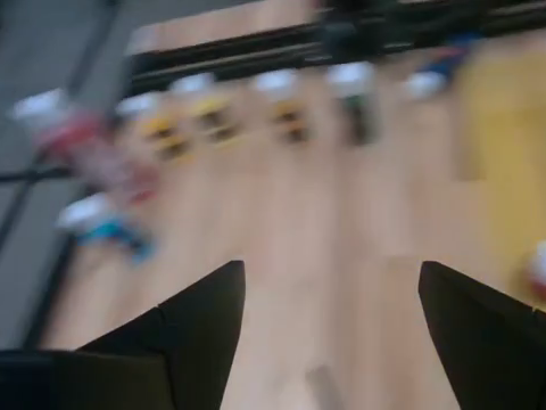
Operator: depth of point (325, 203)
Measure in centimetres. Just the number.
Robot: 40.3
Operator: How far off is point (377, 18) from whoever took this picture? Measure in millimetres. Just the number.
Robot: 461
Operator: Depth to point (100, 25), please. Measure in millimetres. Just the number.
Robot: 2638
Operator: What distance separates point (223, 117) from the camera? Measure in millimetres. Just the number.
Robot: 466
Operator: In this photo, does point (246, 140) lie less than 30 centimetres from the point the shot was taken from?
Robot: nope
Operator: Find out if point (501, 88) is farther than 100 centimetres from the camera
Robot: nope
